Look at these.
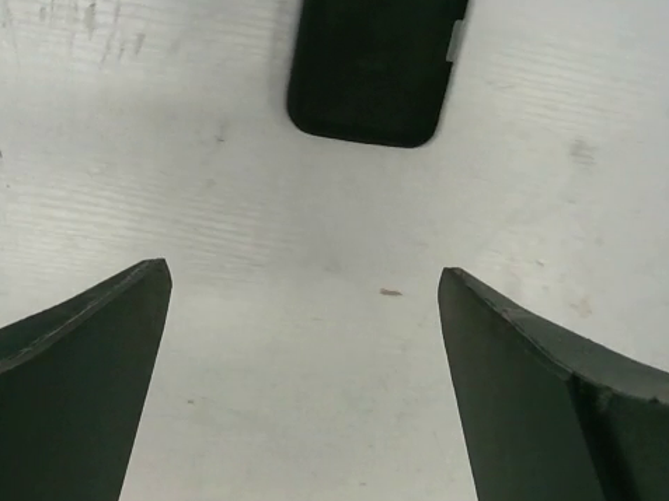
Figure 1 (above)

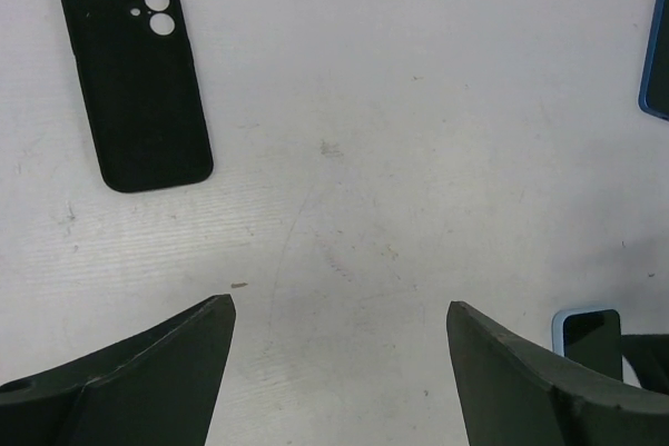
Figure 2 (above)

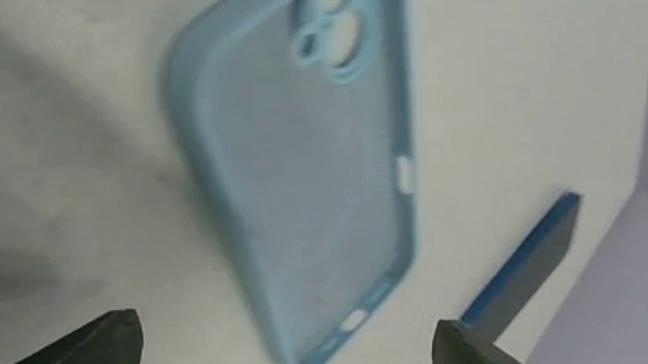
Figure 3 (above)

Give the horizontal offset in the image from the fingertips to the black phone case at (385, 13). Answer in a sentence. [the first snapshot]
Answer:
Taken left-right from the claw, the black phone case at (385, 13) is located 3.3 cm right.
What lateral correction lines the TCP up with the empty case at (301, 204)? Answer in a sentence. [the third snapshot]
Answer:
Taken left-right from the claw, the empty case at (301, 204) is located 0.3 cm right.
